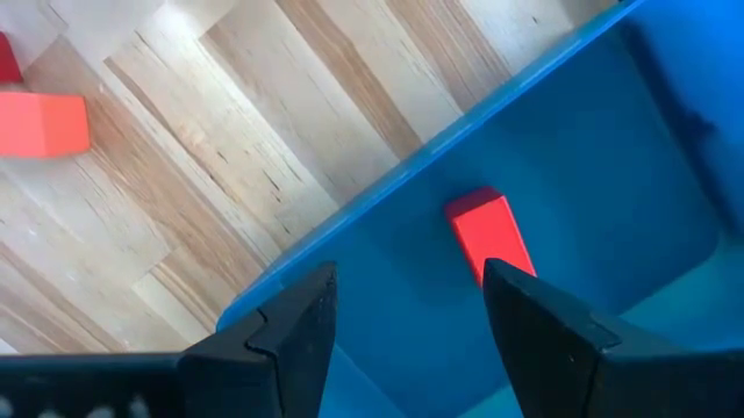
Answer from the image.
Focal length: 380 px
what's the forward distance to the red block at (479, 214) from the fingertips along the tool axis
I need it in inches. 3.3in
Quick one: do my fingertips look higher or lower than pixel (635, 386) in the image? higher
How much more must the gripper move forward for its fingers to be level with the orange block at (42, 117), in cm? 8.3cm
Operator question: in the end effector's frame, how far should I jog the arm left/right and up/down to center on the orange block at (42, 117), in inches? 6.7in to the left; 1.4in up
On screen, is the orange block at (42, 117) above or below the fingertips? above
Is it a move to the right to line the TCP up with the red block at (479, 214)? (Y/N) Y
